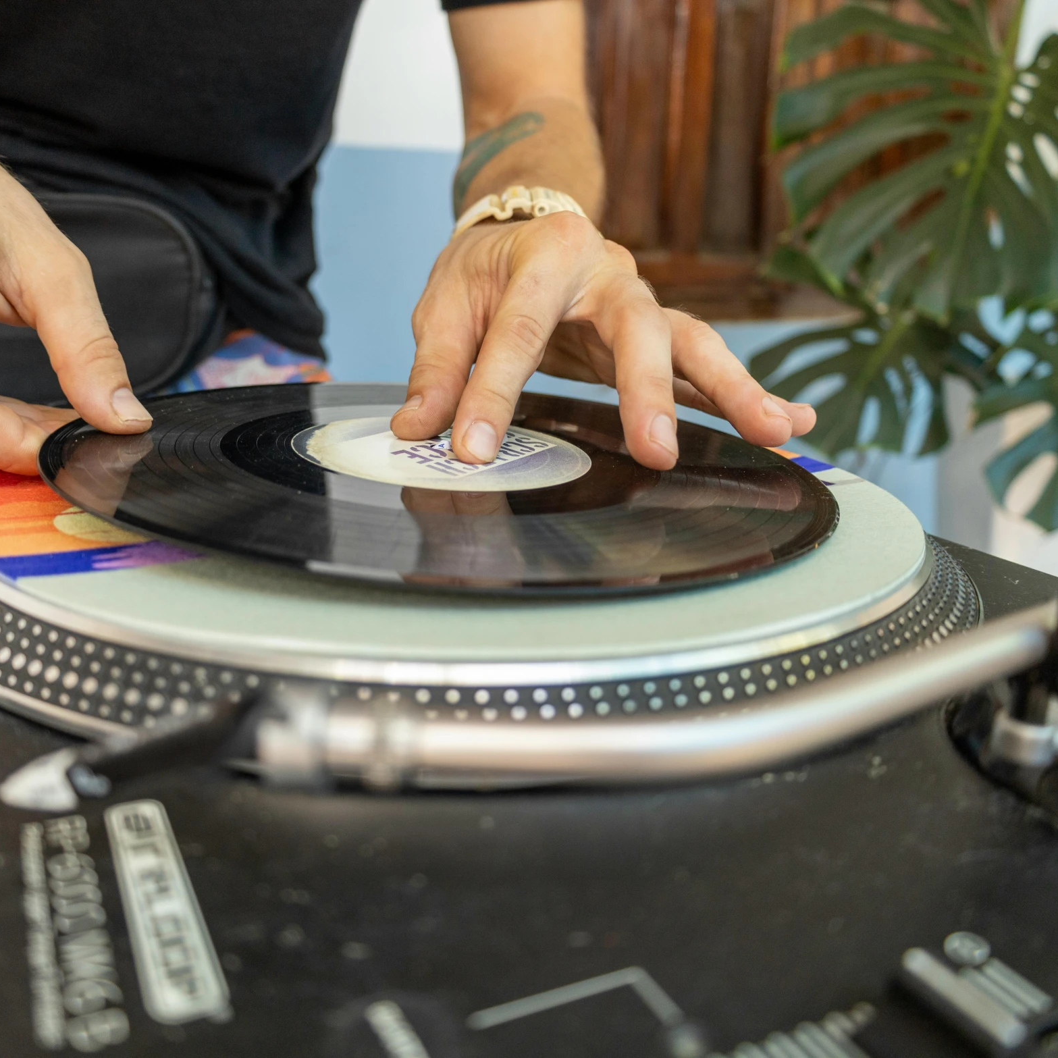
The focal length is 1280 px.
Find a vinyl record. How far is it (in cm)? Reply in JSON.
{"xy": [432, 497], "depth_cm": 43.5}
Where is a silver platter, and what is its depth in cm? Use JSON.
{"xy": [426, 637], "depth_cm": 33.5}
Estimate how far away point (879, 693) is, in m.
0.281
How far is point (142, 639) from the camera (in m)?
0.338
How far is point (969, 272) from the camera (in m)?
1.000
